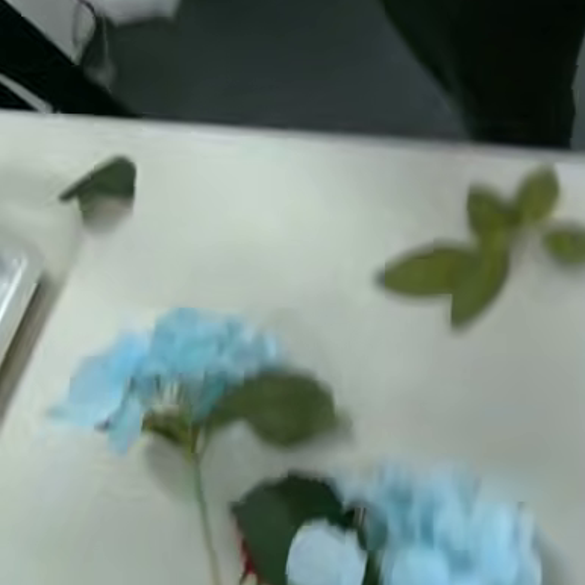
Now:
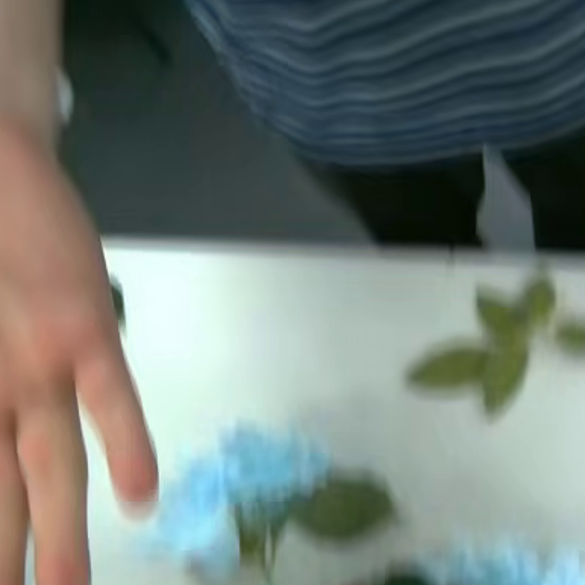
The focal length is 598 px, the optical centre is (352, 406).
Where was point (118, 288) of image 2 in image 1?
[131, 167]
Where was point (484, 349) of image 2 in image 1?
[465, 252]
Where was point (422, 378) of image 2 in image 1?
[391, 280]
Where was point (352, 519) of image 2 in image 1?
[290, 421]
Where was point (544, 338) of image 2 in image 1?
[533, 246]
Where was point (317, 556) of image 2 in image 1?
[257, 458]
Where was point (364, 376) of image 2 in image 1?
[337, 274]
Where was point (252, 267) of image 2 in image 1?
[251, 150]
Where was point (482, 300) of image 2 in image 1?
[475, 198]
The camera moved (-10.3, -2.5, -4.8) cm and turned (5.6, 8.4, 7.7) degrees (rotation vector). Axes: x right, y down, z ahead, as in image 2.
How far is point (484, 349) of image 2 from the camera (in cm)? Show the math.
Match in image 1: (465, 252)
Lens distortion: small
With the camera's turn undone = (465, 252) rotated by (-5.6, -8.4, -7.7) degrees = (358, 307)
Parallax in x = 358 - 484 = -126 px
Pixels from centre = 358 - 352 = 6 px
Depth = (focal length * move right - pixels from centre * move ahead) / parallax = (598 * (-10.3) - 6 * (-4.8)) / (-126) = (-6159.4 - (-28.8)) / (-126) = -6130.6 / (-126) = 48.7 cm
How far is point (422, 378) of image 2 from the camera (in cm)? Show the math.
Match in image 1: (391, 280)
Lens distortion: small
With the camera's turn undone = (391, 280) rotated by (-5.6, -8.4, -7.7) degrees = (290, 341)
Parallax in x = 290 - 422 = -132 px
Pixels from centre = 290 - 352 = -62 px
Depth = (focal length * move right - pixels from centre * move ahead) / parallax = (598 * (-10.3) - (-62) * (-4.8)) / (-132) = (-6159.4 - 297.6) / (-132) = -6457 / (-132) = 48.9 cm
